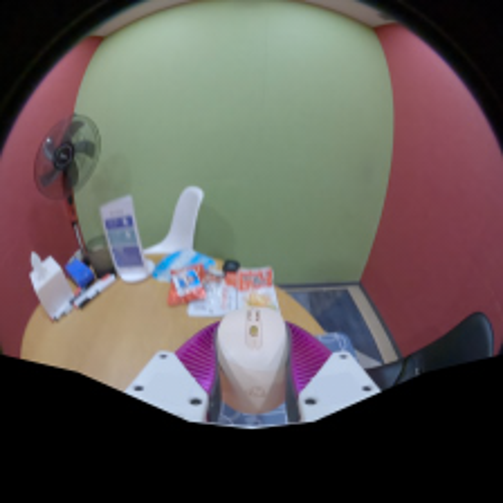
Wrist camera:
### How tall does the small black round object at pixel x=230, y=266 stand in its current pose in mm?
16 millimetres

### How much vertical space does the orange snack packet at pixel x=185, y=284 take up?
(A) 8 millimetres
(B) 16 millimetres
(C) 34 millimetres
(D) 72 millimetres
(C)

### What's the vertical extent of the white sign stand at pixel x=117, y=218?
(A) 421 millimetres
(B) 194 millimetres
(B)

